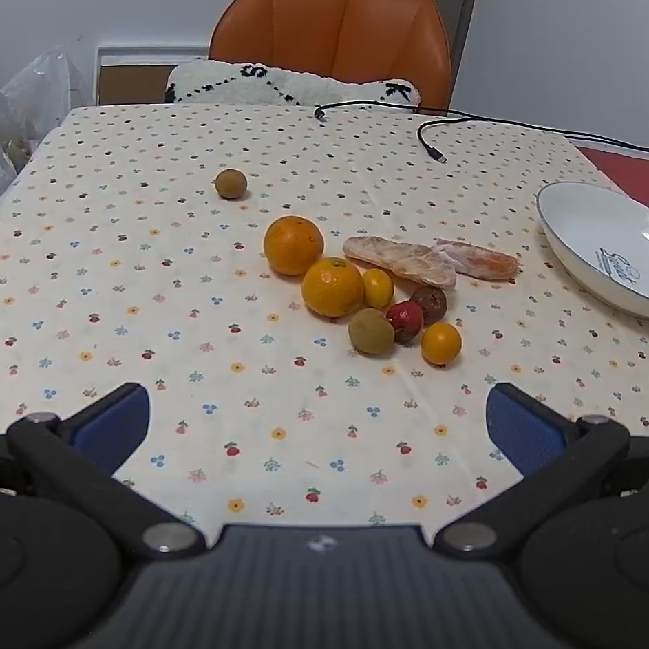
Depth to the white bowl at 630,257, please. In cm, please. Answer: 45.1
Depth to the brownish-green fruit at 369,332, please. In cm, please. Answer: 30.1
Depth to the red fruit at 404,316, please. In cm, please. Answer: 31.4
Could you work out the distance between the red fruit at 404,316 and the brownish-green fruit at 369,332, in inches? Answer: 1.1
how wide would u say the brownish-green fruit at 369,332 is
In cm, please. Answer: 2.8
